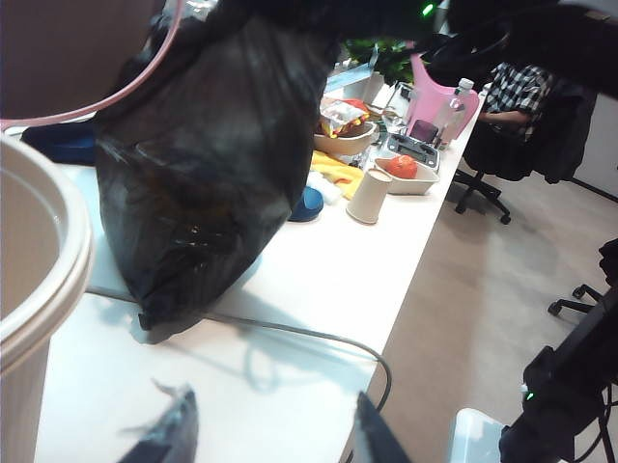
Looking down the gripper's axis, how far ahead of the tips is the bag at (x=213, y=173)? A rough figure will do.
Answer: 36 cm
The gripper must shift which way to line up with the bag at (x=213, y=173), left or right?
Answer: left
